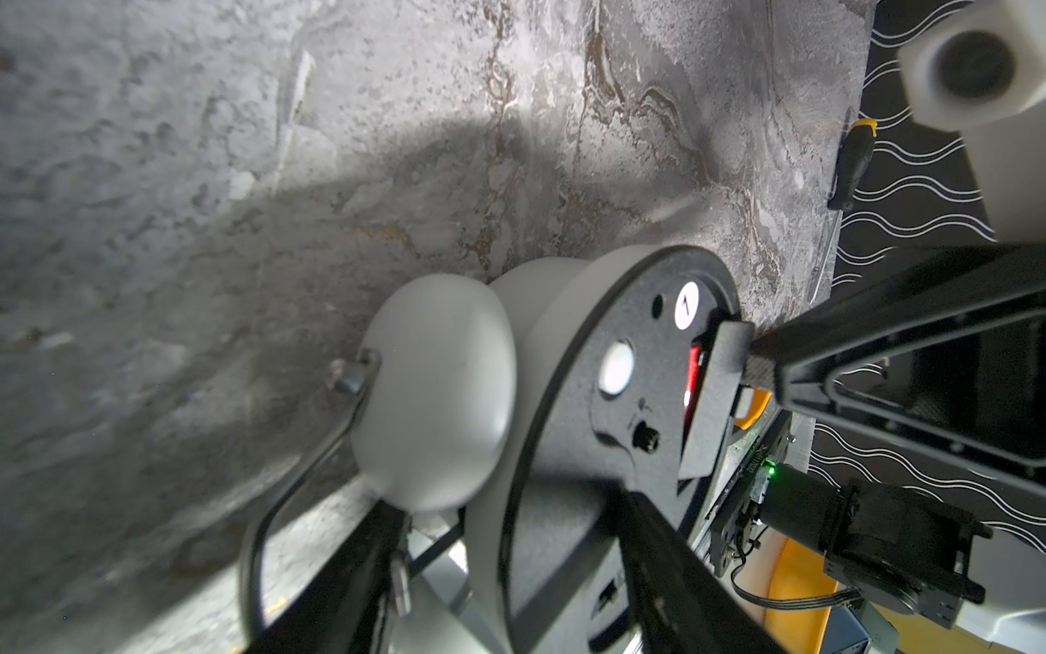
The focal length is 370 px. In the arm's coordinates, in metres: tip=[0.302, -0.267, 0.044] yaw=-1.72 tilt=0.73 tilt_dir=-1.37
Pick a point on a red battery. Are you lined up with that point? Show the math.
Red battery: at (693, 374)
Spot straight below the gripper: (515, 516)
Offset right in the image: about 0.059 m
Offset up in the image: about 0.027 m
Image right, in the arm's axes = (cos(yaw), sin(yaw)) = (cos(-1.72), sin(-1.72)) = (-0.149, -0.989)
Image up, in the arm's axes = (-sin(yaw), cos(yaw)) = (0.989, -0.149)
Move = offset right * image right + offset up * image up = 0.059 * (-0.149, -0.989) + 0.027 * (0.989, -0.149) = (0.018, -0.062) m
New position = tip + move = (0.302, -0.267) + (0.018, -0.062) = (0.320, -0.329) m
Length of the move = sqrt(0.018^2 + (-0.062)^2) = 0.065 m
Lined up (within 0.02 m)? 0.065 >= 0.02, so no
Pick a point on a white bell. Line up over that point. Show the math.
White bell: at (437, 391)
Spot straight below the gripper: (515, 516)
Offset right in the image: about -0.024 m
Offset up in the image: about 0.043 m
Image right, in the arm's axes = (cos(yaw), sin(yaw)) = (cos(-1.72), sin(-1.72)) = (-0.149, -0.989)
Image up, in the arm's axes = (-sin(yaw), cos(yaw)) = (0.989, -0.149)
Move = offset right * image right + offset up * image up = -0.024 * (-0.149, -0.989) + 0.043 * (0.989, -0.149) = (0.046, 0.017) m
New position = tip + move = (0.302, -0.267) + (0.046, 0.017) = (0.348, -0.250) m
Length of the move = sqrt(0.046^2 + 0.017^2) = 0.049 m
Lined up before the move (within 0.02 m)? 0.049 >= 0.02, so no
